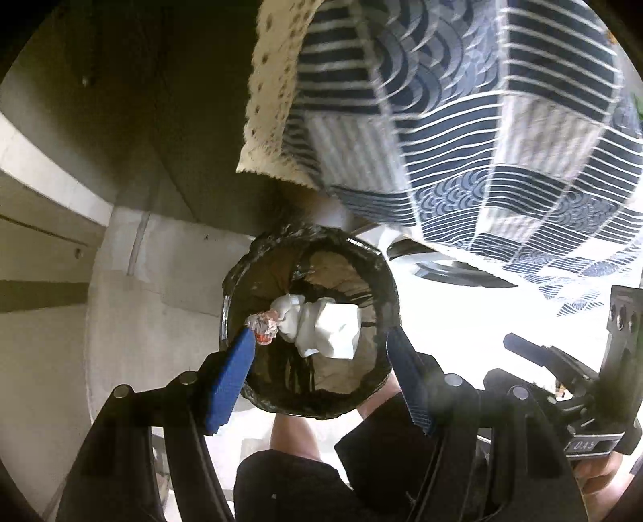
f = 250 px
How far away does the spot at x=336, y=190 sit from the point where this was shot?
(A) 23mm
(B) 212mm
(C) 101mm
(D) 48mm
B

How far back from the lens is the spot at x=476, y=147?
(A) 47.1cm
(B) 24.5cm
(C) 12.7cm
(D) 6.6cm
C

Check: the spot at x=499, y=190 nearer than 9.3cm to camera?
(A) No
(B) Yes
A

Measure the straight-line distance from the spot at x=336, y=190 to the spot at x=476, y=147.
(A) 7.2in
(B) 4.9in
B

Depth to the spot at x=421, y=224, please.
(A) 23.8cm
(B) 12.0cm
A

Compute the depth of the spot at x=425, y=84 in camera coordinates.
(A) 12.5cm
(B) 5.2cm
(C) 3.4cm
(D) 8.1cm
D

